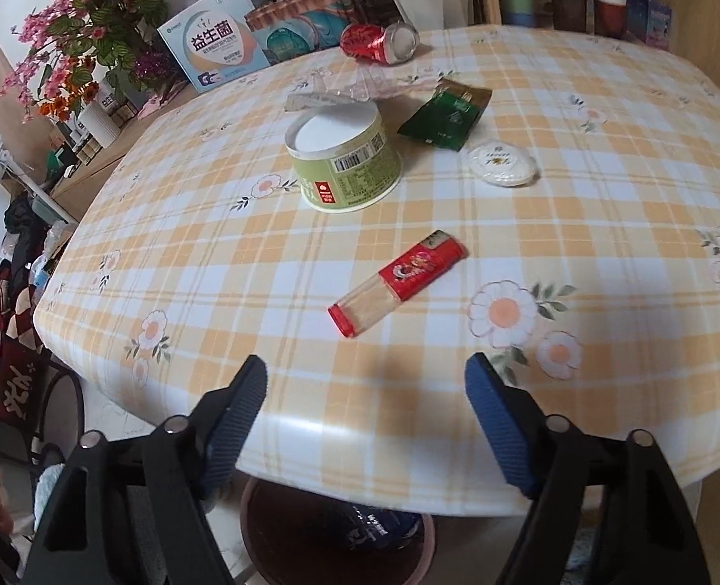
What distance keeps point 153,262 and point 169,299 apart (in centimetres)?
6.6

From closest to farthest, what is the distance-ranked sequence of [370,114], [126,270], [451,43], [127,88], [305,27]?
[370,114], [126,270], [451,43], [305,27], [127,88]

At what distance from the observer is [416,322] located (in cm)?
17.8

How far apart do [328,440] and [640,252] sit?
0.221 meters

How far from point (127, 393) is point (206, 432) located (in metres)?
0.237

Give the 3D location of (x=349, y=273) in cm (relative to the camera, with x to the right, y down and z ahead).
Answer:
(-0.6, -1.2, 20.7)

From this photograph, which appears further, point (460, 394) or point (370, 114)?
point (370, 114)

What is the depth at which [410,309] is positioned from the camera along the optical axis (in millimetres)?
182

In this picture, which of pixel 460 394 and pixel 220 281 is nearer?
pixel 460 394

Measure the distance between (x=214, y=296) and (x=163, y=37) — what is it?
0.767m

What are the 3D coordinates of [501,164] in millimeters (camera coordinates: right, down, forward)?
(97, -87, 196)

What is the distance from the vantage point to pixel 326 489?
0.160 meters

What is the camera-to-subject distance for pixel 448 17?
15.30 inches

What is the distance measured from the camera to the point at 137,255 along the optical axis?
306mm

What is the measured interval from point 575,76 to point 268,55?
55.0cm

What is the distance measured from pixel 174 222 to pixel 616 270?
395mm

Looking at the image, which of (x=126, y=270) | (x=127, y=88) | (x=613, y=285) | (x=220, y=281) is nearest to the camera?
(x=613, y=285)

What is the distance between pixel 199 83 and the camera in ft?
2.074

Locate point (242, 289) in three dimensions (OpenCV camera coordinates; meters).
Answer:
(-0.086, -0.001, 0.228)

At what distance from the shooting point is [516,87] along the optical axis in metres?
0.259

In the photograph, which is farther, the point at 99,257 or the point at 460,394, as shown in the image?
the point at 99,257

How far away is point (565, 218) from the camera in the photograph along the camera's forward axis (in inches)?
7.00

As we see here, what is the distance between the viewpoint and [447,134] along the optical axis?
235 mm
